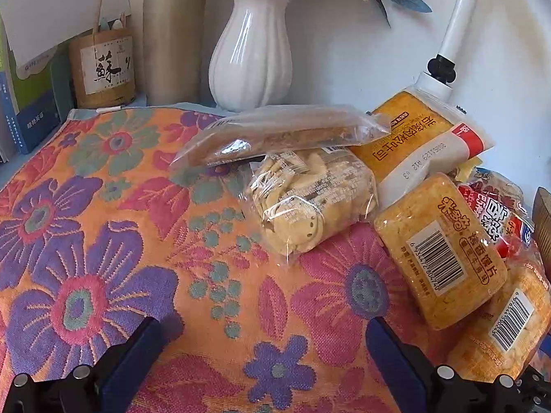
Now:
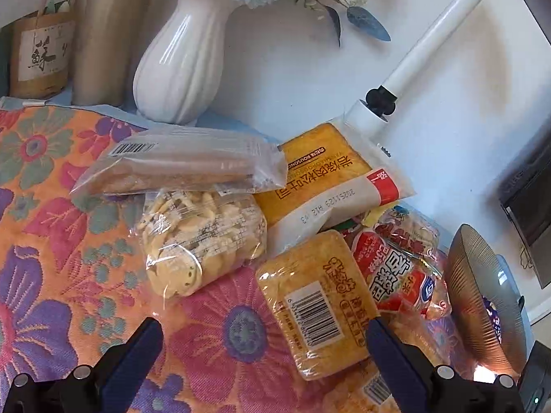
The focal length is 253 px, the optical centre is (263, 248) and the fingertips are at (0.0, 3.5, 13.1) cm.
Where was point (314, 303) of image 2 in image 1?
[435, 244]
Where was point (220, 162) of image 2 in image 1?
[325, 116]
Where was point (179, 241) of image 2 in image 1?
[296, 194]
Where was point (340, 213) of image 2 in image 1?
[437, 167]
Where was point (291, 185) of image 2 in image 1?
[386, 147]
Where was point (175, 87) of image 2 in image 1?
[252, 78]
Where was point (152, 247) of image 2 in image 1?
[266, 206]
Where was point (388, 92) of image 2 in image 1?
[446, 59]
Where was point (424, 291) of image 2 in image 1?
[524, 238]
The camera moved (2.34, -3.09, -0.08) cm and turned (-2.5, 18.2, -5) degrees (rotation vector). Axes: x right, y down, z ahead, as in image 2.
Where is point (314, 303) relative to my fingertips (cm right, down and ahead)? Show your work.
In image 1: (435, 244)
Lens distortion: significant, but it mostly cancels in the depth
With the camera's turn undone = (435, 244) rotated by (2.5, -18.2, 5) degrees = (336, 244)
Parallax in y = 244 - 303 = -59 px
Pixels from centre = 244 - 248 = -4 px
Depth = (focal length * move down - pixels from centre * move ahead) / parallax = (253 * (-3.09) - (-4) * (-0.08)) / (-59) = (-781.77 - 0.32) / (-59) = -782.09 / (-59) = 13.3 cm
Right of the camera = (x - centre x) * depth / focal length = (314 - 263) * 13.3 / 253 = 2.7 cm
Down from the camera = (y - centre y) * depth / focal length = (303 - 248) * 13.3 / 253 = 2.9 cm
From the fingertips = (right, down, depth) - fingertips = (2.7, 2.9, 13.3) - (0.0, 3.5, 13.1) = (2.7, -0.6, 0.2) cm
Would closing now pinch that exact spot? maybe
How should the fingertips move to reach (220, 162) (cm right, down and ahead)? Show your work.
In image 1: (325, 116)
Lens distortion: too large to triangulate
Estimated depth ≈ 12.7 cm
Right of the camera ≈ -2.3 cm
Down from the camera ≈ -4.6 cm
From the fingertips = (right, down, depth) - fingertips = (-2.3, -4.6, 12.7) - (0.0, 3.5, 13.1) = (-2.3, -8.1, -0.4) cm
Would closing now pinch that exact spot? no
